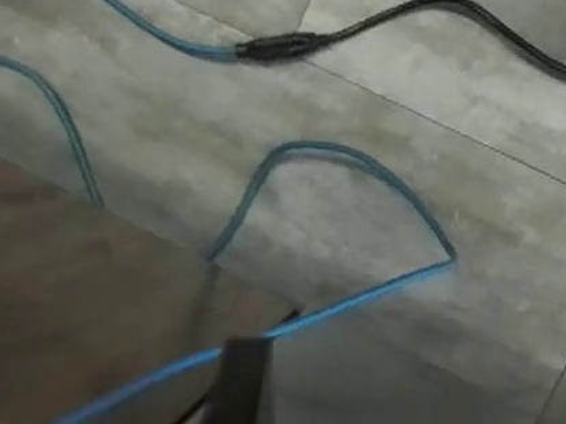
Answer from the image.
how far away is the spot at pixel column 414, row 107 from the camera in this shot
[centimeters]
113.4 centimeters.
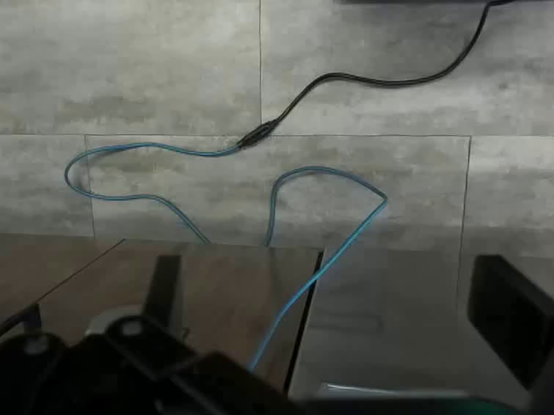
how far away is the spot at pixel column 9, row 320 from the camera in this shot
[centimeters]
80.3 centimeters.
